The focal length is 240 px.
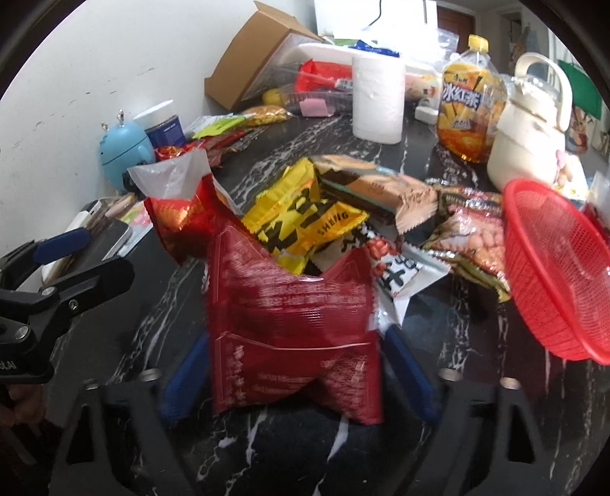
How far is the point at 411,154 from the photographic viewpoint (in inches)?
10.52

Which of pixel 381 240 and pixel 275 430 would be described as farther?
pixel 381 240

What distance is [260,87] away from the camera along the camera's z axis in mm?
415

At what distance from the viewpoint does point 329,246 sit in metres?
0.14

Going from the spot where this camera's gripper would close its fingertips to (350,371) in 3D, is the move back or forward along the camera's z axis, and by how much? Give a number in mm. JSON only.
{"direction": "back", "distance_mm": 42}

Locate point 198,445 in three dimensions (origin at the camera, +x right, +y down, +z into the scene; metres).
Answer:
(-0.057, 0.104, 0.092)

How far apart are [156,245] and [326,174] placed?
17.1cm

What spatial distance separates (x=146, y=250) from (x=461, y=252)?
0.26 metres

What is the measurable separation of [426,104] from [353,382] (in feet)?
1.85

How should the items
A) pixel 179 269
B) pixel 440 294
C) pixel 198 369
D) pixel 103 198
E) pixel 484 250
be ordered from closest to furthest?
pixel 198 369, pixel 484 250, pixel 440 294, pixel 179 269, pixel 103 198

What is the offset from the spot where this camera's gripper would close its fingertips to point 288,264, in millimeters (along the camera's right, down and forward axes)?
(-8, -35, 5)

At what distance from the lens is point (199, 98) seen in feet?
1.29

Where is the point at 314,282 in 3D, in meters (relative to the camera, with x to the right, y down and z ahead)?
(0.005, 0.008, 0.088)

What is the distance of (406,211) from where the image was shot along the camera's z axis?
0.12m

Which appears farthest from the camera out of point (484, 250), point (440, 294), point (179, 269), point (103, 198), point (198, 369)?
point (103, 198)

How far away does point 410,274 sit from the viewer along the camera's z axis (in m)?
0.12

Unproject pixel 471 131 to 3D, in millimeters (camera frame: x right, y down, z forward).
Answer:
(236, -178, 222)

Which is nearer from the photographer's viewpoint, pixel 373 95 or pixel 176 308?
pixel 176 308

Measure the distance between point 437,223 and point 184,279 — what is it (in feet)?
0.65

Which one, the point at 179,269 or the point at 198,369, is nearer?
the point at 198,369

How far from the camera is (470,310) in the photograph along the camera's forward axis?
12.7cm

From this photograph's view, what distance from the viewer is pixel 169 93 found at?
0.32 meters

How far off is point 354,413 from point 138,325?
16.0 centimetres

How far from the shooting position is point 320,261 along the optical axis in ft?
0.46

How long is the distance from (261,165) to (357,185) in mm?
175

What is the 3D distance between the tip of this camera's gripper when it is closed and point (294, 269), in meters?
0.03

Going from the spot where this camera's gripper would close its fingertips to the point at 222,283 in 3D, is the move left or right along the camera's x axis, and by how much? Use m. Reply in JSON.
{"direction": "left", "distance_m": 0.035}
